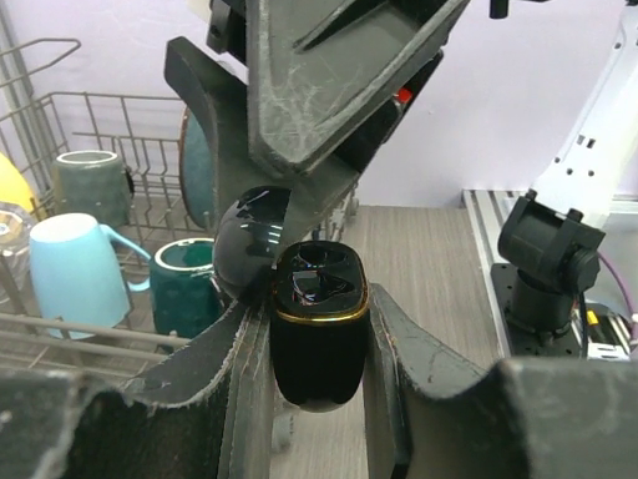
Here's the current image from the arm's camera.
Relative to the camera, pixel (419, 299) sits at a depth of 58.2 centimeters.
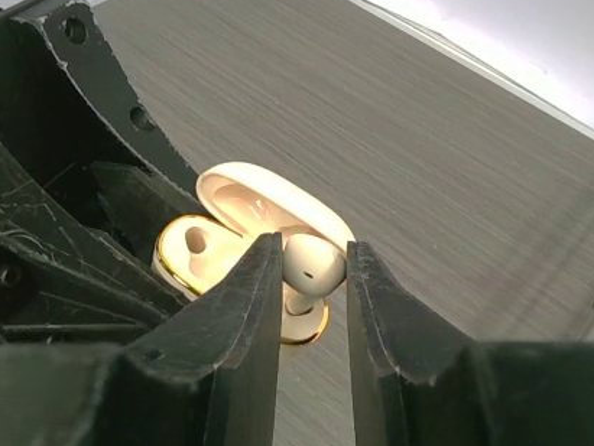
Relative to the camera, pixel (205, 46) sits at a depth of 67.5 centimeters.
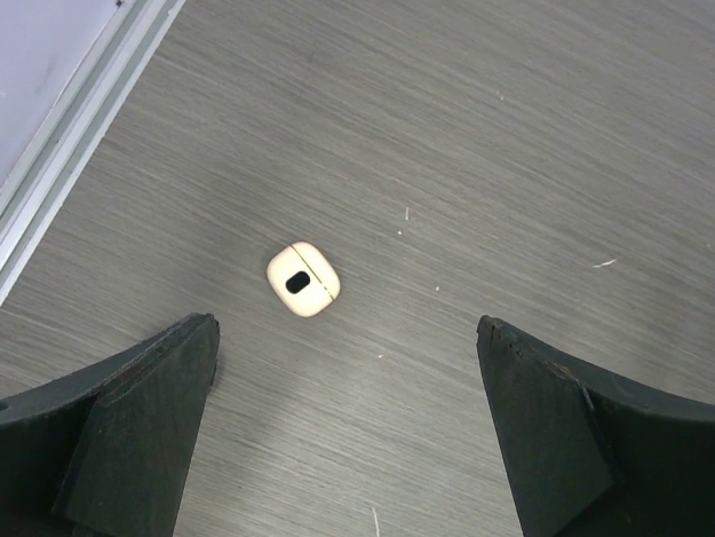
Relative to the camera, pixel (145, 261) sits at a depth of 33.7 centimeters.
